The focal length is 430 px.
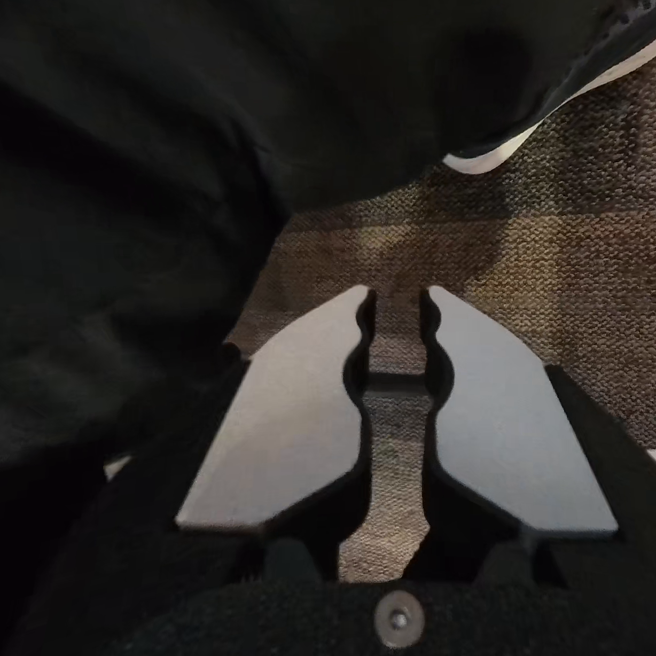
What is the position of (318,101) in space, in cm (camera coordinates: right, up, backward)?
(-0.2, 7.4, -14.0)

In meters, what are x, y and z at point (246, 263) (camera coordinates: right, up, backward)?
(-0.039, 0.033, -0.226)

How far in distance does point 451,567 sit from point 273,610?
0.28 meters

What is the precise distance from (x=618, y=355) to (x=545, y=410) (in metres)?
0.50

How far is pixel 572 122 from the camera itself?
0.44m

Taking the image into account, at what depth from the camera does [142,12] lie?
0.13 meters

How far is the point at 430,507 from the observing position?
0.08m

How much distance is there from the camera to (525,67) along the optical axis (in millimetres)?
275

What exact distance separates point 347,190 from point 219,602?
0.21 meters

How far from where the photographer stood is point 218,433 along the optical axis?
0.08 meters

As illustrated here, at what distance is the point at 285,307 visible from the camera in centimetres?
71.7

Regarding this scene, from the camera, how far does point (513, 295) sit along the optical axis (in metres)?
0.52

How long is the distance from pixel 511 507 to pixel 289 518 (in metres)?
0.03

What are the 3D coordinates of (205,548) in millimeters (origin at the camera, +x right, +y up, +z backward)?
(-16, -31, -65)

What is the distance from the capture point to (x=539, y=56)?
27.5cm

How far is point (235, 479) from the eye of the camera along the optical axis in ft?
0.24
